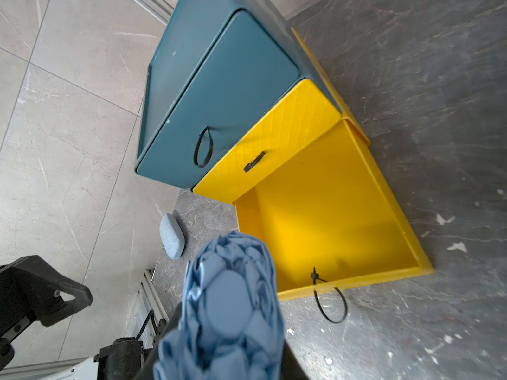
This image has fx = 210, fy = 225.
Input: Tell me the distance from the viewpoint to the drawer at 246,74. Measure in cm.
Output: The drawer at 246,74 sits about 16.8 centimeters away.
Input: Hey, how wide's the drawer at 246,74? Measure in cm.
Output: 7.1 centimeters
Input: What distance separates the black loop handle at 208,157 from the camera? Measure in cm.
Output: It's 19.2 centimeters away.
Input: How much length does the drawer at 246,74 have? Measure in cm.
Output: Approximately 18.2 centimeters.
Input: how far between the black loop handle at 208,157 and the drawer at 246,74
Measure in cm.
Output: Around 7.0 centimeters, point to point.
